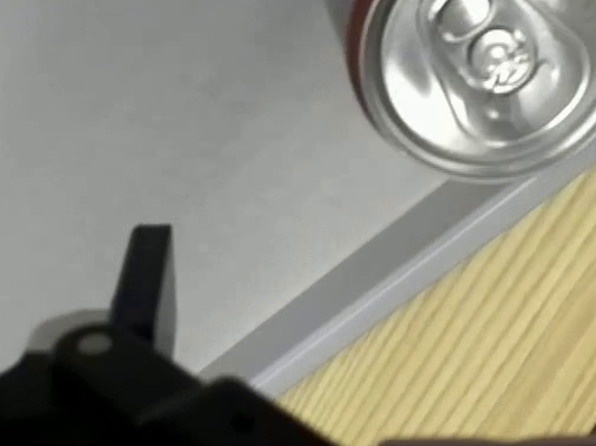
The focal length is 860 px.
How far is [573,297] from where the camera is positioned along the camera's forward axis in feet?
1.034

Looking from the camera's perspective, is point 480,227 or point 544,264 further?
point 544,264

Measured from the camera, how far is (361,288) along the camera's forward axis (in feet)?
0.967

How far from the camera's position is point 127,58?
0.888 feet

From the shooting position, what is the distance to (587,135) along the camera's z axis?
0.589 feet

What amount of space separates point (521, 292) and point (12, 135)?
18.6 centimetres

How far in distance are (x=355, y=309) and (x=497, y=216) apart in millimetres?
56

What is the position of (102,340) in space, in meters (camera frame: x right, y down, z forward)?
(-0.026, 0.015, 0.112)

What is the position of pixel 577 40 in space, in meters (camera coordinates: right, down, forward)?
(0.056, -0.037, 0.172)

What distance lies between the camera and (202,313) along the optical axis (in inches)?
12.28

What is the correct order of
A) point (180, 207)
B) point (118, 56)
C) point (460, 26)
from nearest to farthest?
point (460, 26) < point (118, 56) < point (180, 207)

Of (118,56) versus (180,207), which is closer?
(118,56)

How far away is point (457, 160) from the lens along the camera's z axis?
0.180 metres

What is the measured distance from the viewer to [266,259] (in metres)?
0.303

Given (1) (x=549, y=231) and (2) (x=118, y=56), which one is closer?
(2) (x=118, y=56)

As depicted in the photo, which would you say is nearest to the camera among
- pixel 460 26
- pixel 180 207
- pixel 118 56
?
pixel 460 26

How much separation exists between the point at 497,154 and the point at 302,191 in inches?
4.69

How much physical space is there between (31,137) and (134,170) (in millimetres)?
36

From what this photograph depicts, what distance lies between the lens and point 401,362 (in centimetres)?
32.5

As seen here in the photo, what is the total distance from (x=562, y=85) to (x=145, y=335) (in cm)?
10.2

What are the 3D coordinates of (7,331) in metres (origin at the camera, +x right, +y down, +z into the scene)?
(-0.107, 0.040, 0.313)

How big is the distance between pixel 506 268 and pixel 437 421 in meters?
0.069

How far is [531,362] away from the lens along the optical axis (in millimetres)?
327
